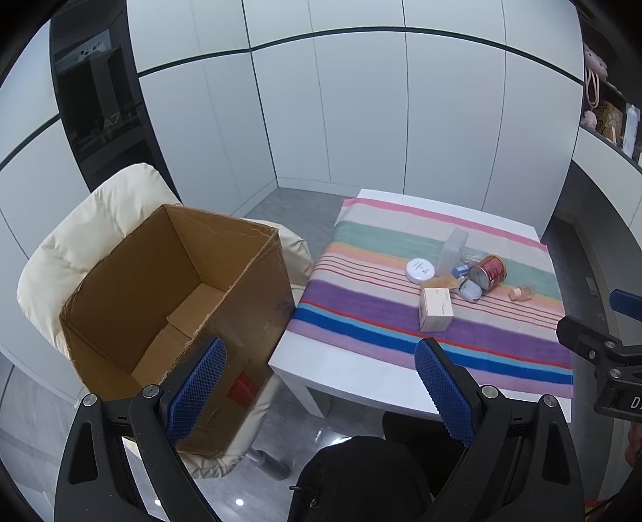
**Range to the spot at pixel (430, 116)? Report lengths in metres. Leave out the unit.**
0.927

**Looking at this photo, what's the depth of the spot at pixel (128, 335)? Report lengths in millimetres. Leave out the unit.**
361

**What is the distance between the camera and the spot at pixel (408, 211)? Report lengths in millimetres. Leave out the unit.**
585

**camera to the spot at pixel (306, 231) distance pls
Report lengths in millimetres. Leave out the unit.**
1318

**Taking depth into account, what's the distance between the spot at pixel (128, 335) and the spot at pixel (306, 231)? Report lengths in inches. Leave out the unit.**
41.7

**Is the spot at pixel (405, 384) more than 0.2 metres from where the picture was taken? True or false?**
True

